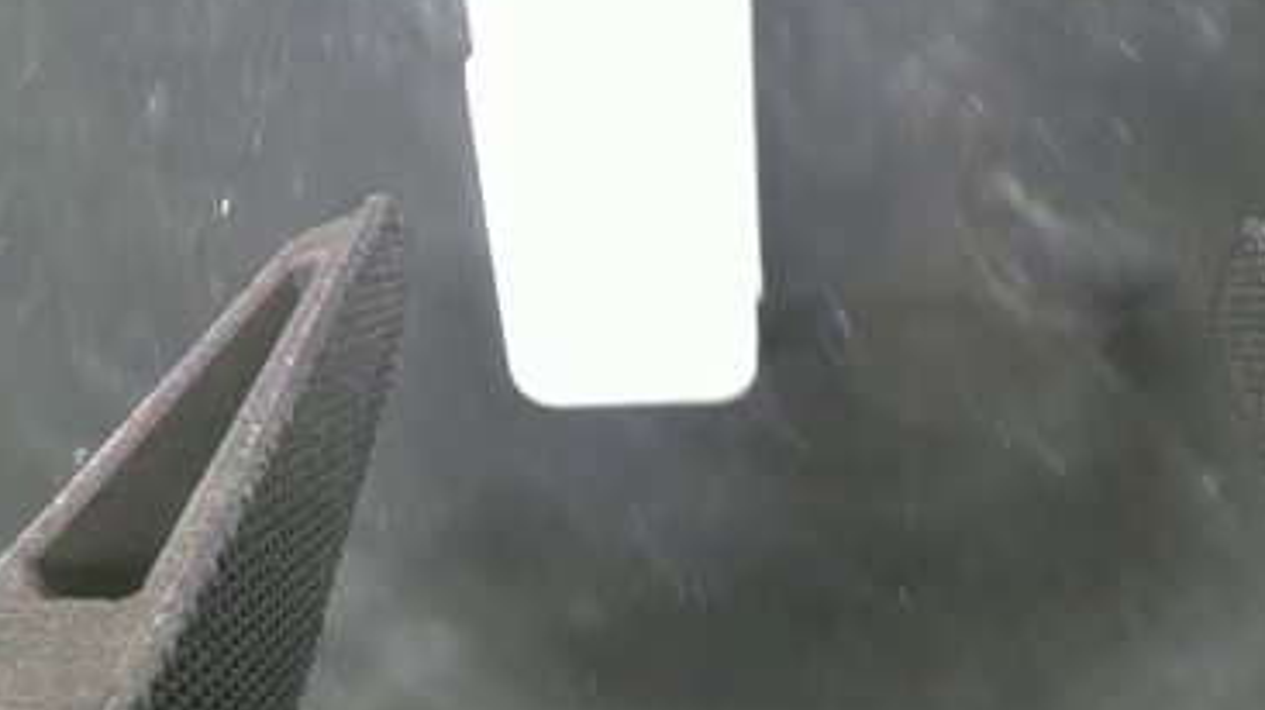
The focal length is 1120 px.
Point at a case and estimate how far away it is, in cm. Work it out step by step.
Location: (591, 25)
Endpoints: (471, 43), (753, 35)
Span in the image = √((753 − 471)² + (43 − 35)²) = 282 px
True span ≈ 3.7 cm
Distance from the camera = focal length × true span / span in the image = 1120 × 3.7 / 282 = 14.7 cm
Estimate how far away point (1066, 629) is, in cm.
19.9
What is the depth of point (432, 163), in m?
0.16
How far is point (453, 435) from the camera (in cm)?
18.2
